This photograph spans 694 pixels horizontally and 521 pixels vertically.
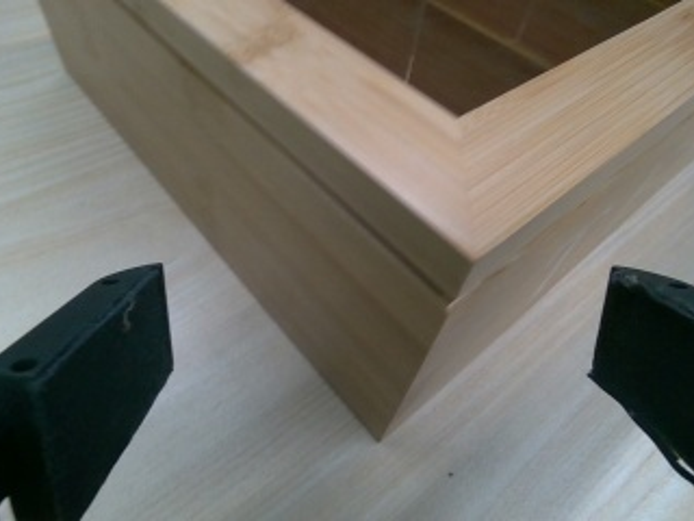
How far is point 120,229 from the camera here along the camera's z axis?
6.82 inches

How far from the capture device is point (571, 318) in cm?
16.8

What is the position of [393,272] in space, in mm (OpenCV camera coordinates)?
(8, 2, 85)

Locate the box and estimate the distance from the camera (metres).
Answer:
[402, 218], 0.075 metres

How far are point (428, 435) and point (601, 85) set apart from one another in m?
0.101

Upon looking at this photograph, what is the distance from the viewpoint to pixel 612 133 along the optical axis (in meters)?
0.089

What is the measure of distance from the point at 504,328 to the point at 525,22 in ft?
0.428

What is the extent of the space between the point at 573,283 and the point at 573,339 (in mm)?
25

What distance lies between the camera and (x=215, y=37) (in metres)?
0.097

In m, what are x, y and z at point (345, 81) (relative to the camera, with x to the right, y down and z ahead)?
(0.000, -0.035, 0.091)

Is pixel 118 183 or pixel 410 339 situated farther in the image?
pixel 118 183

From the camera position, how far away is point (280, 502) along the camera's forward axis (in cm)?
12.3

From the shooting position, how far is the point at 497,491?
0.130 metres

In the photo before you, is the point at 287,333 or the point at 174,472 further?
the point at 287,333

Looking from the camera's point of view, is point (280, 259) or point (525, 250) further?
point (280, 259)

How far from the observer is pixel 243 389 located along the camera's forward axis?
0.462 feet

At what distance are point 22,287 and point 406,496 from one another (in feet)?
0.454

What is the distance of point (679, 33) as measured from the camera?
4.65 inches
